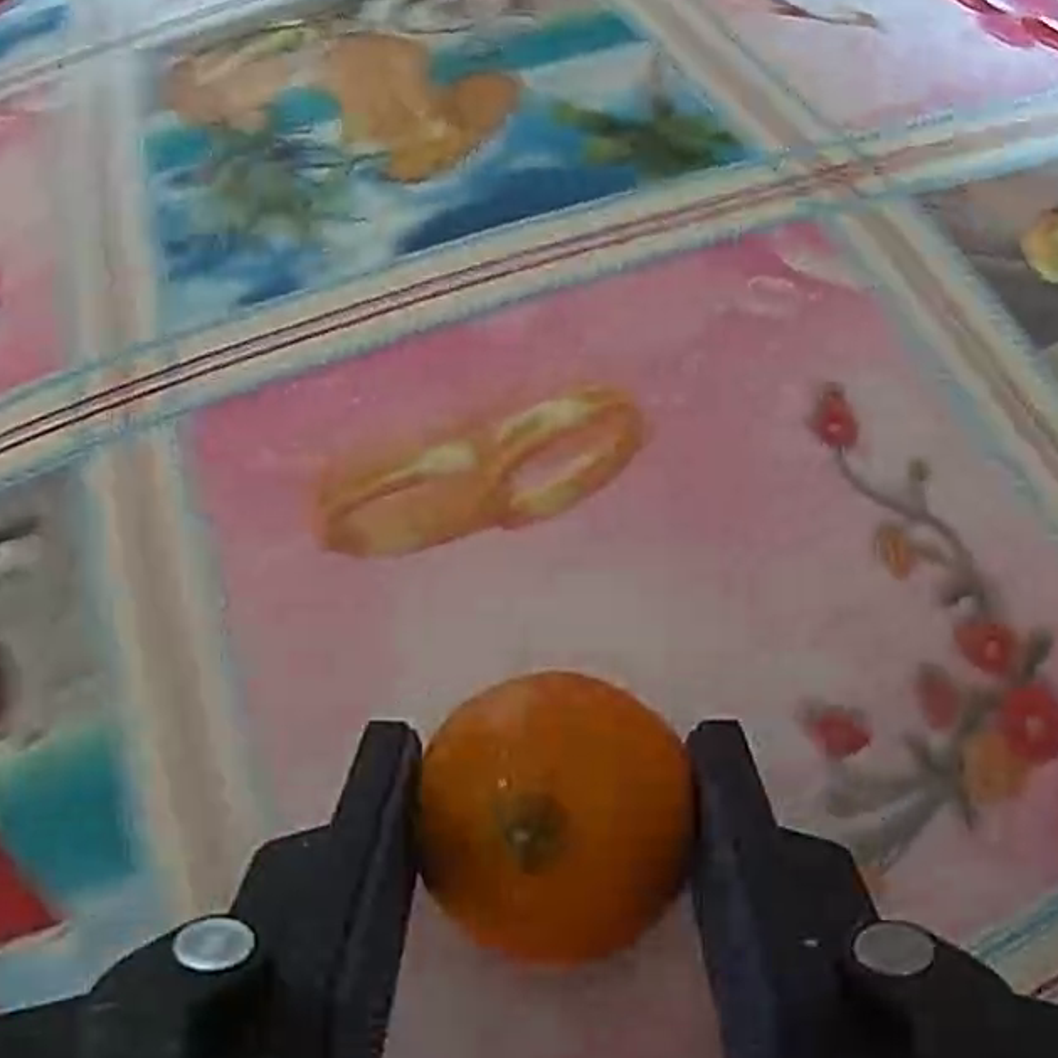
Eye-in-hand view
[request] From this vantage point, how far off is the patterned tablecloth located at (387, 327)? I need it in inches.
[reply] 7.2 in.
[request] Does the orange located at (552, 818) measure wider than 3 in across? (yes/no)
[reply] No.
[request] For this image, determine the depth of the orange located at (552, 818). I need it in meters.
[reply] 0.097 m.
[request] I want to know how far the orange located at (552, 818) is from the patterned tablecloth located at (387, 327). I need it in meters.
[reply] 0.109 m.
